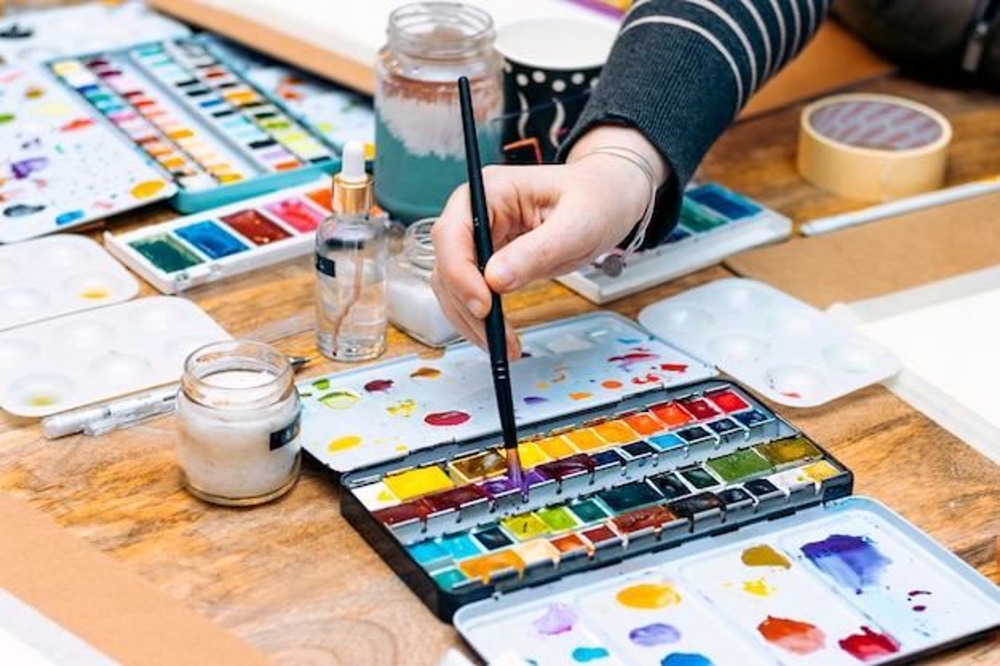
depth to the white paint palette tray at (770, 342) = 105.3 centimeters.
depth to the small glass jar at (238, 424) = 90.7 centimeters.
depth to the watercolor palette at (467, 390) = 100.0 centimeters.
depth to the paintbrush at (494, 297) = 94.8 centimeters.
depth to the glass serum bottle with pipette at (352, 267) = 102.5 centimeters.
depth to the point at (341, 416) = 96.9 centimeters.
